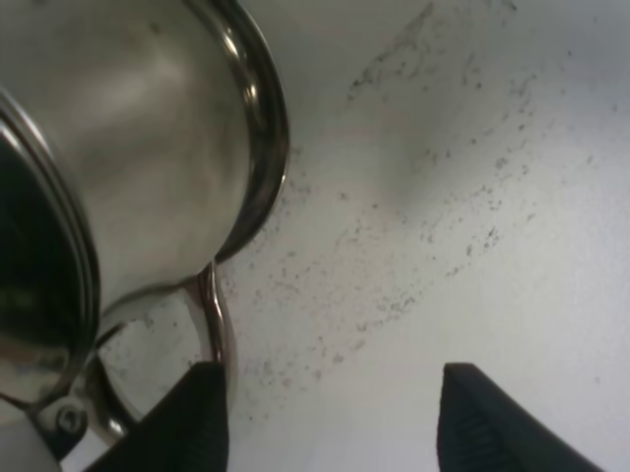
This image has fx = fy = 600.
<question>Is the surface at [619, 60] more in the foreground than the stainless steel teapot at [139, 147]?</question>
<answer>No.</answer>
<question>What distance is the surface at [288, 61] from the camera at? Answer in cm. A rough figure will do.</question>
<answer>About 16 cm.</answer>
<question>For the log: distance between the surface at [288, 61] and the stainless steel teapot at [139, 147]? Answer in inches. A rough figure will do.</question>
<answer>About 3 in.</answer>
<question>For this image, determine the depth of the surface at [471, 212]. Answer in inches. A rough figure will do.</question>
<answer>About 6 in.</answer>
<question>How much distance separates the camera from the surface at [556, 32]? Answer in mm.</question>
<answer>About 142 mm.</answer>
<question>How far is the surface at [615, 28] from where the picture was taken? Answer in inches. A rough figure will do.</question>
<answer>About 5 in.</answer>
